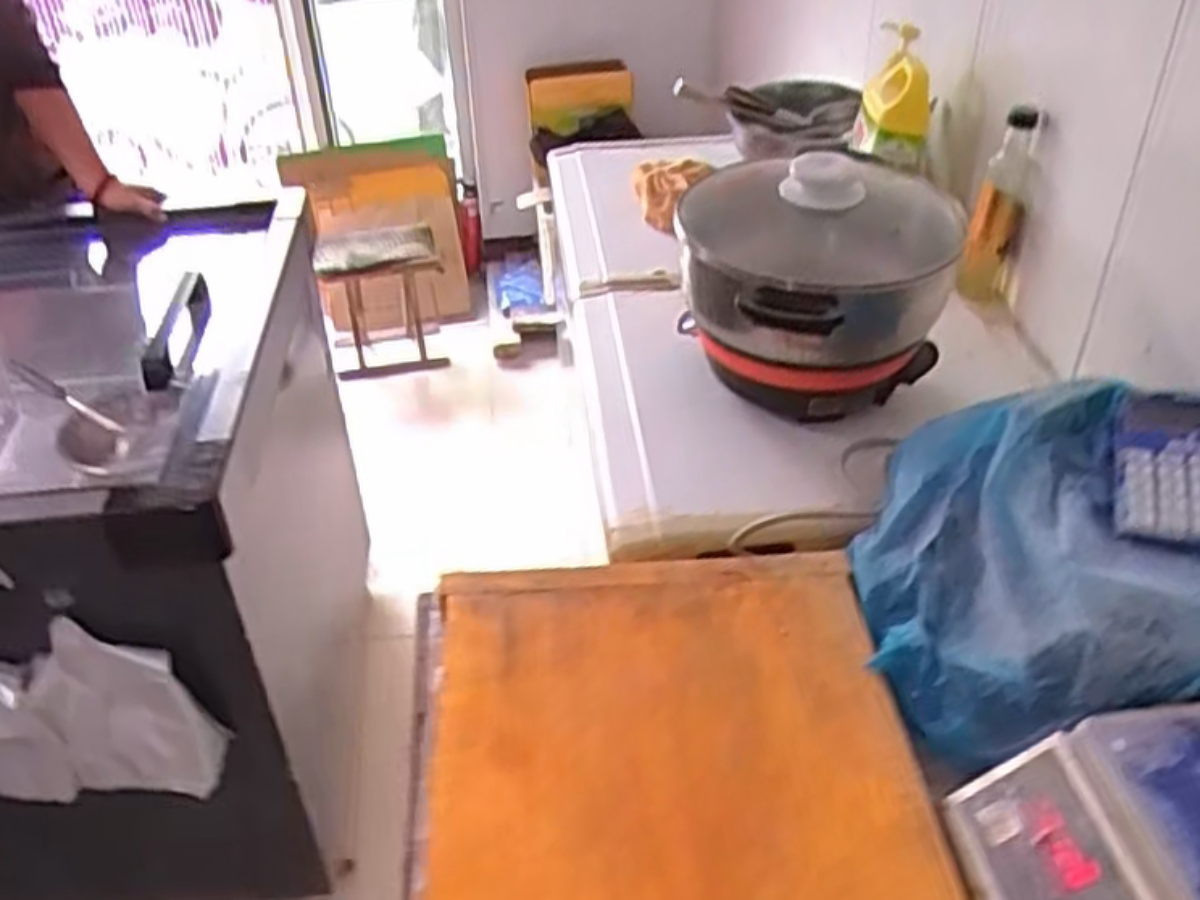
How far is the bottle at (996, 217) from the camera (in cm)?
124.8
